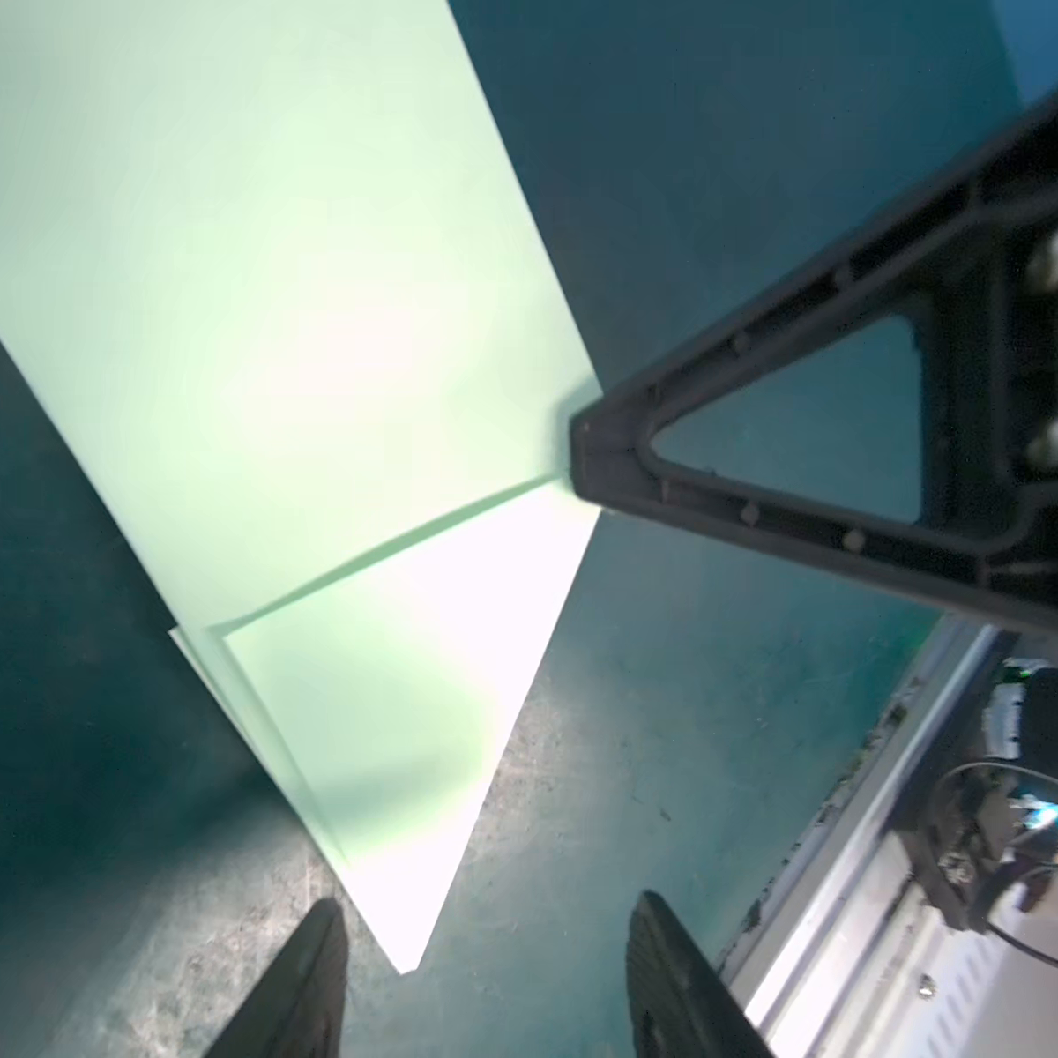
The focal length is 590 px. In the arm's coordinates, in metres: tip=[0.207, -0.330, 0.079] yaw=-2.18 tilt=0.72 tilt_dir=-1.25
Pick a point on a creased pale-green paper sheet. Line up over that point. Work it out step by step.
Creased pale-green paper sheet: at (217, 192)
Going straight down, the gripper lands at: (392, 816)
Error right in the image ≈ -0.041 m
Error up in the image ≈ 0.111 m
Image right, in the arm's axes = (cos(yaw), sin(yaw)) = (cos(-2.18), sin(-2.18)) = (-0.572, -0.820)
Image up, in the arm's axes = (-sin(yaw), cos(yaw)) = (0.820, -0.572)
Move = error right · image right + error up · image up = -0.041 · (-0.572, -0.820) + 0.111 · (0.820, -0.572) = (0.114, -0.030) m
Target = tip + move = (0.207, -0.330) + (0.114, -0.030) = (0.321, -0.360) m
Distance to move = √(0.114² + (-0.030)²) = 0.118 m
Lined up before moving (within 0.02 m)? 0.118 ≥ 0.02, so no
